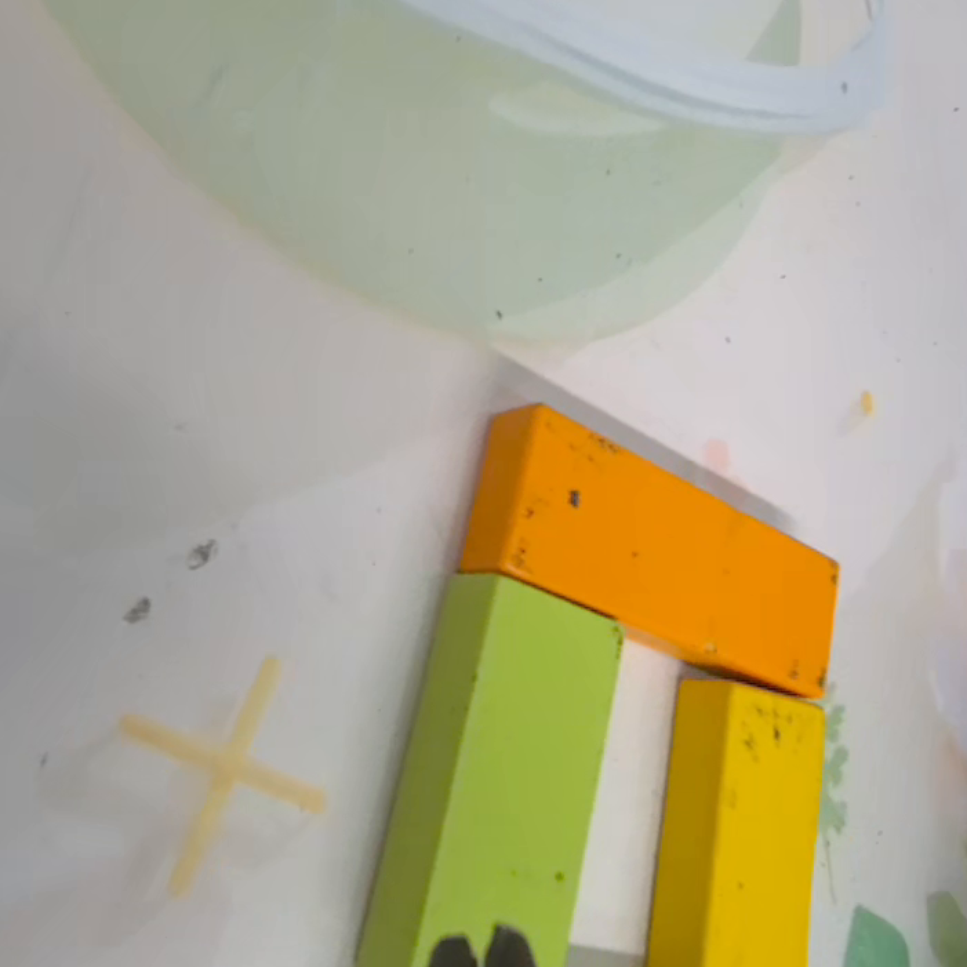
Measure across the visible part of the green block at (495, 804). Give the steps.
Real size ≈ 3.2 cm
Endpoints: (398, 782), (590, 826)
Size in pixels = sqrt((590 - 398)^2 + (826 - 782)^2) = 197 px
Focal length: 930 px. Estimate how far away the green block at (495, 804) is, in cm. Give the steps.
Depth = focal length * real size / size in pixels = 930 * 3.2 / 197 = 15.1 cm
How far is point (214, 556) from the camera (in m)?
0.14
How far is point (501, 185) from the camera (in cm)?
17.4
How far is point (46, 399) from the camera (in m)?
0.12
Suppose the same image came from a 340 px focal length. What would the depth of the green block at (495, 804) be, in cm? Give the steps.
Depth = focal length * real size / size in pixels = 340 * 3.2 / 197 = 5.5 cm
